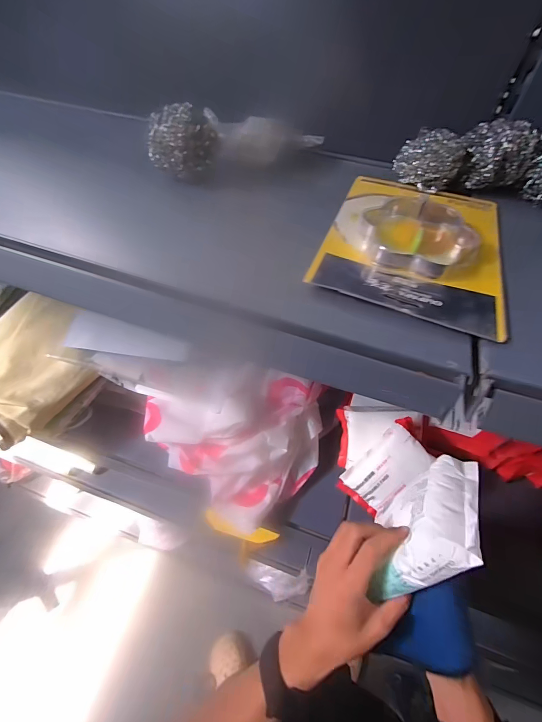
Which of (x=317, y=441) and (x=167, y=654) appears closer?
(x=317, y=441)

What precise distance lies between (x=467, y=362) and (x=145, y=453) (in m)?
1.072

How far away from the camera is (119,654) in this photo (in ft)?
4.262

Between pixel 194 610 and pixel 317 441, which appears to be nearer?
pixel 317 441

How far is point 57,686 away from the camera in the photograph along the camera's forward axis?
1224mm

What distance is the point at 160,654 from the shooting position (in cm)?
132.2

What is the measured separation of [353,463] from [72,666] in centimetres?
148.7

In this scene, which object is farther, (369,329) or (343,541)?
(343,541)

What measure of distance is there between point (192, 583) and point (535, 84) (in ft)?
5.935

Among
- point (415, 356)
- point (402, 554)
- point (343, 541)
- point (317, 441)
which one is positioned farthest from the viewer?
point (317, 441)

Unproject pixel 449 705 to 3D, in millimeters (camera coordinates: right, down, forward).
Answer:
(175, 338, 331)

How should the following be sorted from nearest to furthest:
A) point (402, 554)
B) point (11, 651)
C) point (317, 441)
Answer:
point (402, 554)
point (317, 441)
point (11, 651)

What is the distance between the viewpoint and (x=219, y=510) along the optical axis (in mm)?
507

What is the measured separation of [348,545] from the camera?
1.119 ft

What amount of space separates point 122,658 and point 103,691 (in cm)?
10.4

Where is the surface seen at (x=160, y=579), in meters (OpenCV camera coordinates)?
(-0.460, 0.906, 1.400)

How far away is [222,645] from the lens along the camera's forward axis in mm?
1293

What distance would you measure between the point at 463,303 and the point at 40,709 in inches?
72.79

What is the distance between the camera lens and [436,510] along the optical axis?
302 mm

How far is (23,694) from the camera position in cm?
120.0

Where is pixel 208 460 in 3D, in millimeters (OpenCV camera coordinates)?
(-99, 156, 531)

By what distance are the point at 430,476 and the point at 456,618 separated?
0.394 ft

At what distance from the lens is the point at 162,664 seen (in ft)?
4.282
